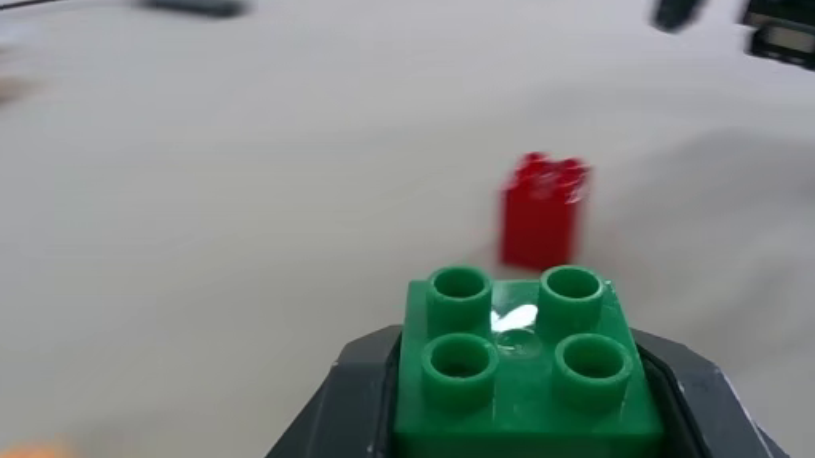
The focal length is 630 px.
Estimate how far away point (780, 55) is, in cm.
29.2
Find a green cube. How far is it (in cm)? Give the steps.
Location: (527, 426)
Opposite edges: (397, 437), (661, 437)
Size in pixels = 661 - 397 = 264 px
Actual size ≈ 2.9 cm
Distance = focal length · actual size / size in pixels = 630 · 2.9 / 264 = 6.9 cm
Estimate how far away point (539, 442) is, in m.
0.069
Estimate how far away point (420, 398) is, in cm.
7.3
